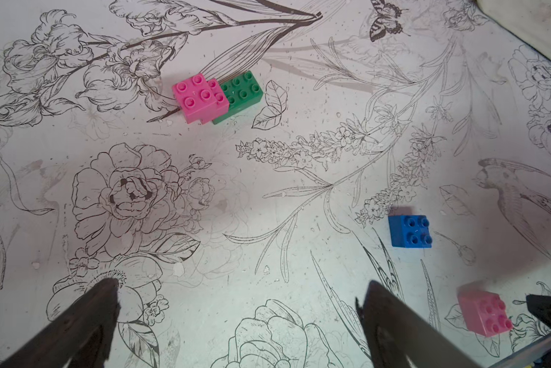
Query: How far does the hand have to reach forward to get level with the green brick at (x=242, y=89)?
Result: Approximately 0.216 meters
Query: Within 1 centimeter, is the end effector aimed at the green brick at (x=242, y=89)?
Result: No
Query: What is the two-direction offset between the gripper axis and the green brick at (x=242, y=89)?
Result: Right 0.001 meters, up 0.022 meters
